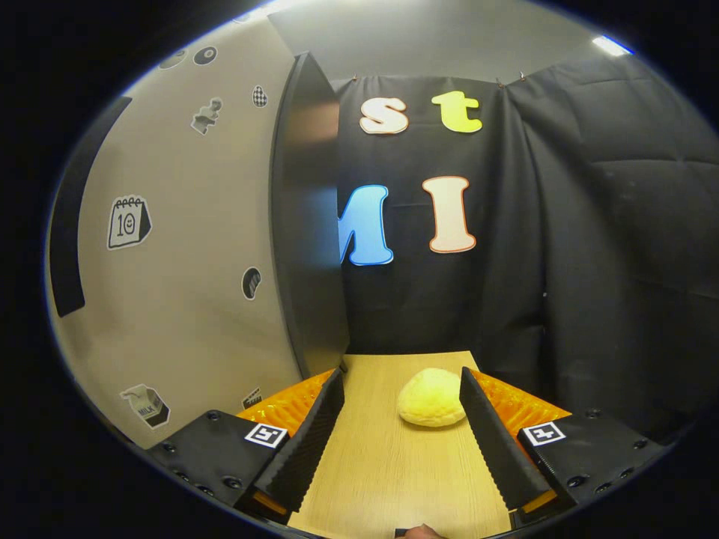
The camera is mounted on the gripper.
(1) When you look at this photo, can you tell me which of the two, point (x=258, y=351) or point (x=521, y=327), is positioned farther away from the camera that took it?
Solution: Point (x=521, y=327).
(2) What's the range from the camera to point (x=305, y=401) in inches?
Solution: ~4.0 inches.
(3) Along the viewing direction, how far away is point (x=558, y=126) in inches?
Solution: ~16.7 inches.
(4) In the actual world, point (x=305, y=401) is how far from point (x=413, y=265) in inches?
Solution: ~24.1 inches.
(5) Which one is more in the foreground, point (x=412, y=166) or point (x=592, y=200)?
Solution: Point (x=592, y=200).
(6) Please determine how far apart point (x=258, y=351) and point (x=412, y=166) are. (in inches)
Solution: ~27.3 inches.
